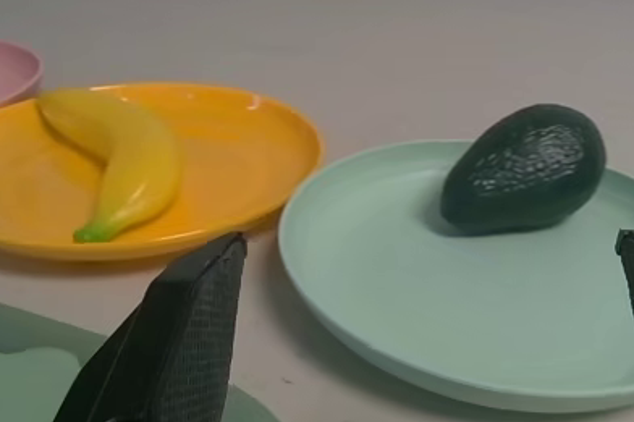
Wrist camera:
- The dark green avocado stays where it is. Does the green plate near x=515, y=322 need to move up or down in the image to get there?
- up
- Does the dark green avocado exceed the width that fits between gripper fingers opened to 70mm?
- no
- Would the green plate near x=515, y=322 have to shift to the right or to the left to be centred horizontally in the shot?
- left
